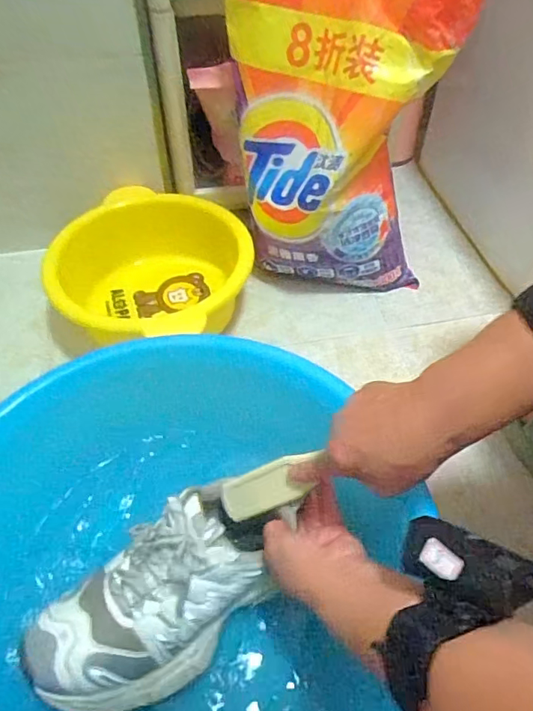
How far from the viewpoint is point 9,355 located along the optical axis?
27.97 inches

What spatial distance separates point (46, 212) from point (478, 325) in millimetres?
694

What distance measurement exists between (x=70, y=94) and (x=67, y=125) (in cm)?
4.7

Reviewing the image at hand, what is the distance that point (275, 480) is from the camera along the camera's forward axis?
0.457m

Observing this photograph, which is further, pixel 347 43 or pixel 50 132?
pixel 50 132

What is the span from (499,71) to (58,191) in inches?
27.82

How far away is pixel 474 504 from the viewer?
0.588 meters

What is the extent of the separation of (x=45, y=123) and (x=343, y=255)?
0.450m

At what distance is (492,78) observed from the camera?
0.803 meters

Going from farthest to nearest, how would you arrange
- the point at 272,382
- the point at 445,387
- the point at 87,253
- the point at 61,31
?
1. the point at 87,253
2. the point at 61,31
3. the point at 272,382
4. the point at 445,387

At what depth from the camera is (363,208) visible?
668mm

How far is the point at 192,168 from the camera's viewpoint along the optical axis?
84.7 centimetres

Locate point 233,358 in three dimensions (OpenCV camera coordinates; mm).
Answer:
(-34, 3, 526)

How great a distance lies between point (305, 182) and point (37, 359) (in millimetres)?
424

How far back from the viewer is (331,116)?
23.20 inches

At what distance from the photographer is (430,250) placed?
2.799 feet

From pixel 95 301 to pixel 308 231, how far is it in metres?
0.366

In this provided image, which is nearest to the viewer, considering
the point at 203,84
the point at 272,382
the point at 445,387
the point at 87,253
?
the point at 445,387

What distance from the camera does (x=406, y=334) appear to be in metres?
0.738

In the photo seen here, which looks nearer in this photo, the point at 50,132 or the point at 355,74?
the point at 355,74

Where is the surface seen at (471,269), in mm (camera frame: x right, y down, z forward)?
(324, -136, 815)

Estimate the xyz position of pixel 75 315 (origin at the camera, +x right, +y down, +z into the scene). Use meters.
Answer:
(-0.223, -0.047, 0.604)

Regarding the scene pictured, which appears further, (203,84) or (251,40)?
(203,84)
